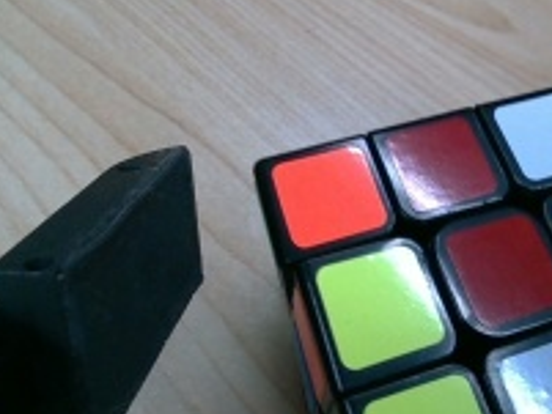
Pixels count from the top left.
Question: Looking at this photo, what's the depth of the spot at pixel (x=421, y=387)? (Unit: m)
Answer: 0.076

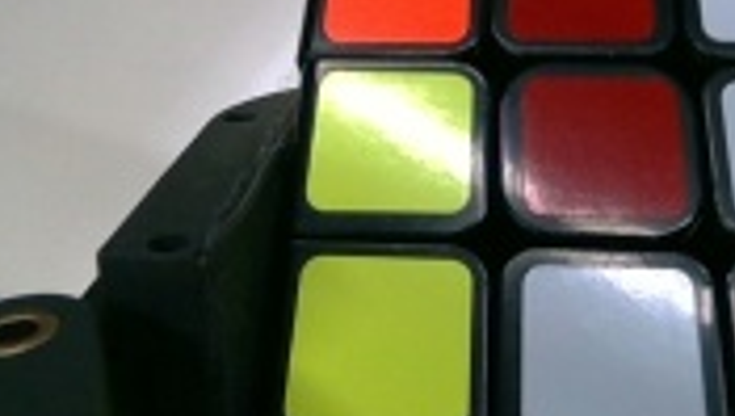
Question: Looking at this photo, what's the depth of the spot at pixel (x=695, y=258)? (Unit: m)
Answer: 0.084

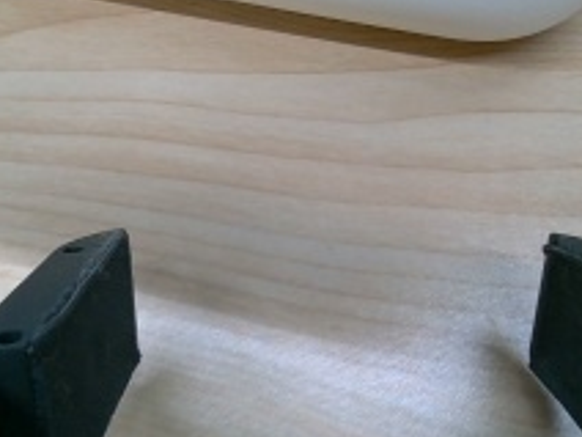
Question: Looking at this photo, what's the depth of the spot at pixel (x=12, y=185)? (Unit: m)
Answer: 0.131

